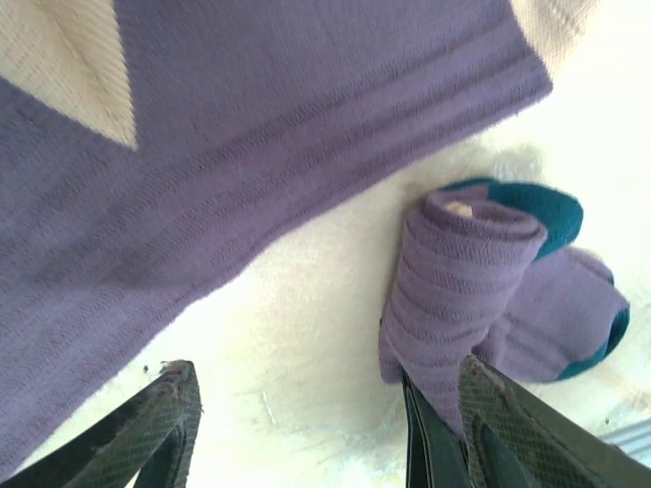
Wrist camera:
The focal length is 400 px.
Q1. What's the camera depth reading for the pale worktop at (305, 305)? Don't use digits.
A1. One hundred fifty-three millimetres.

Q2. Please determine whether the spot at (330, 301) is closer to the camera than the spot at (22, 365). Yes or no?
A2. No.

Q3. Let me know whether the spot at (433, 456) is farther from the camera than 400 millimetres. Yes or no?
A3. No.

